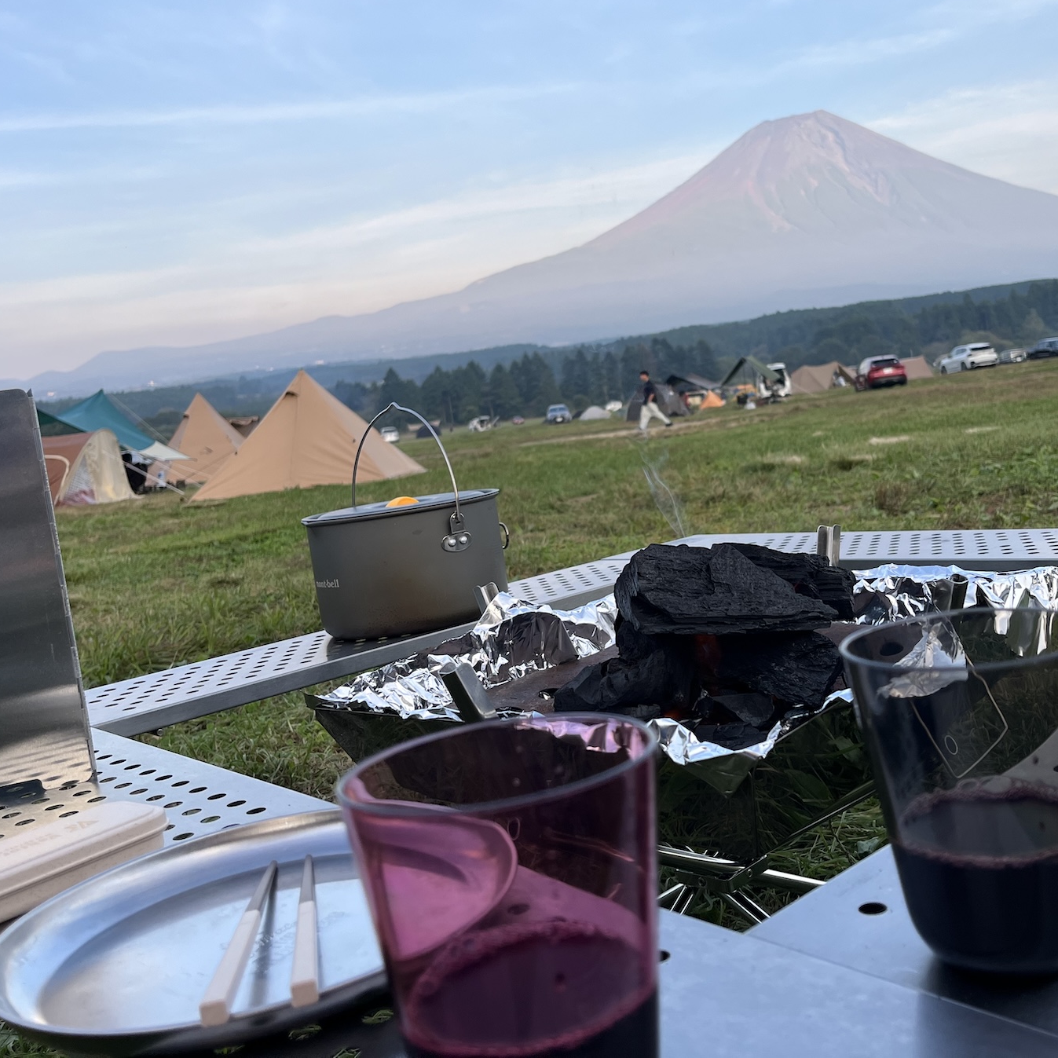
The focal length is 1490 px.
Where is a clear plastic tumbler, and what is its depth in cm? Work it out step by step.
Position in the image: (991, 778)
Edges: (963, 612), (1023, 973)
Apparent span = √((1023 − 963)² + (973 − 612)²) = 366 px
Physical span ≈ 12.9 cm
Distance = focal length × physical span ÷ apparent span = 1490 × 12.9 ÷ 366 = 52.5 cm
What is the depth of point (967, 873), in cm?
52.5
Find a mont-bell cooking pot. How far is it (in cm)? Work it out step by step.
Position in the image: (405, 560)
Edges: (316, 590), (504, 527)
Apparent span = √((504 − 316)² + (590 − 527)²) = 198 px
Physical span ≈ 16.1 cm
Distance = focal length × physical span ÷ apparent span = 1490 × 16.1 ÷ 198 = 121.2 cm
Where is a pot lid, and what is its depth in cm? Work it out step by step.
Position in the image: (397, 507)
Edges: (300, 521), (499, 491)
Apparent span = √((499 − 300)² + (521 − 491)²) = 201 px
Physical span ≈ 16.4 cm
Distance = focal length × physical span ÷ apparent span = 1490 × 16.4 ÷ 201 = 121.6 cm
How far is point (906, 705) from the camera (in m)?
0.523
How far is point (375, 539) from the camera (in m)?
1.187
